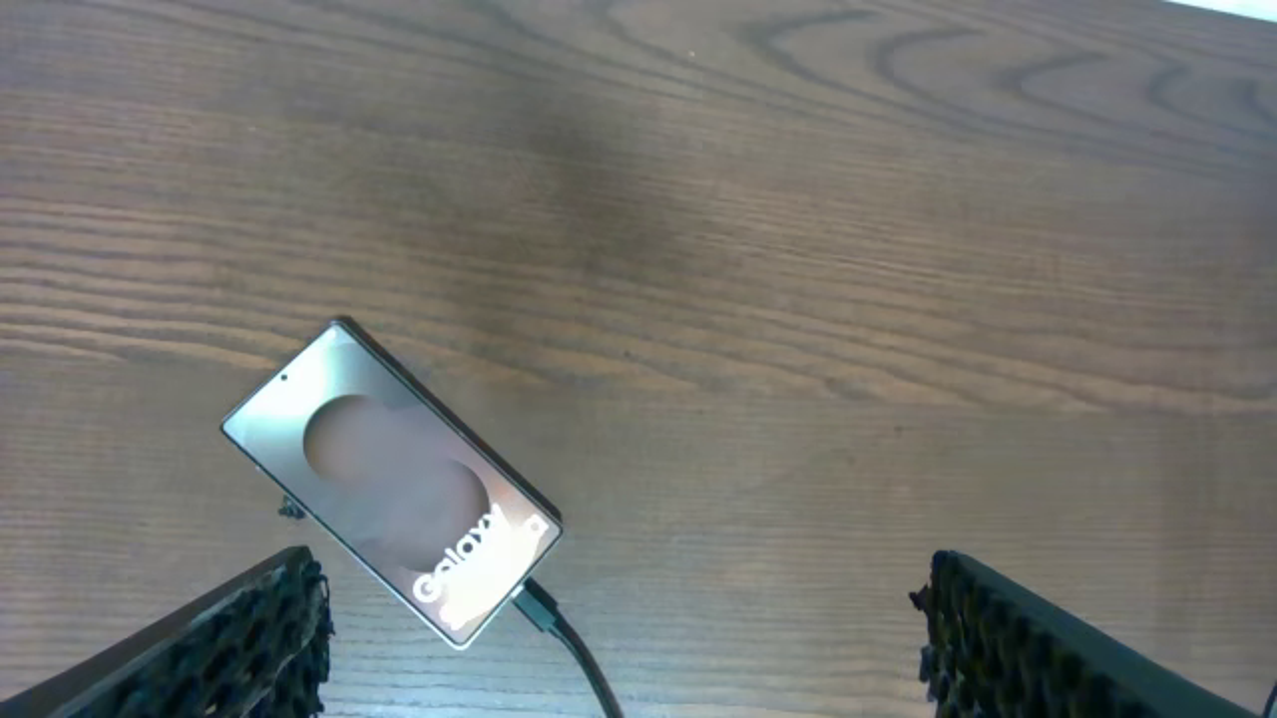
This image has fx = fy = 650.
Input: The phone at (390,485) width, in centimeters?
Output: 8.2 cm.
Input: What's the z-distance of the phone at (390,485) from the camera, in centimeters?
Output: 32.8 cm.
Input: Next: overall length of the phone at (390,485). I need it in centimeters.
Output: 16.3 cm.
